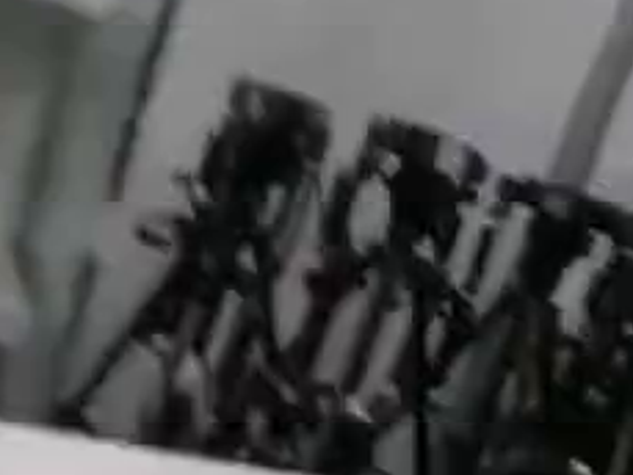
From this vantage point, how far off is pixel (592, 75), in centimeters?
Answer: Pixel (592, 75) sits about 194.7 centimeters away.
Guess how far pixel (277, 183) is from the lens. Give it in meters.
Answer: Depth: 1.149 meters.
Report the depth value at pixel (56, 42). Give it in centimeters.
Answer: Approximately 127.2 centimeters.
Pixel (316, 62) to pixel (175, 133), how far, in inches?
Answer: My estimate is 11.7 inches.
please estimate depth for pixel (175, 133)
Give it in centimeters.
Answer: Close to 156.0 centimeters.
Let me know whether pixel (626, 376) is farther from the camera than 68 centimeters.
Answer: yes
